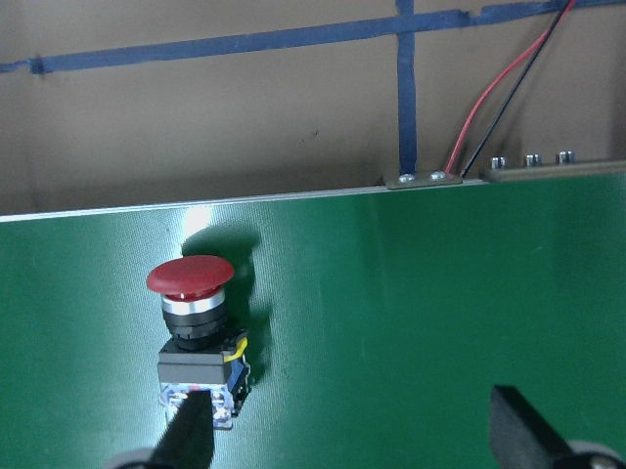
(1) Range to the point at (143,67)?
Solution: approximately 11.3in
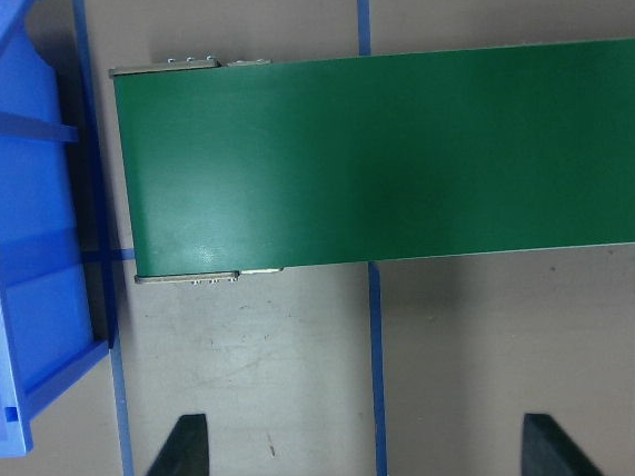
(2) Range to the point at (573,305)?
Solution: approximately 18.2in
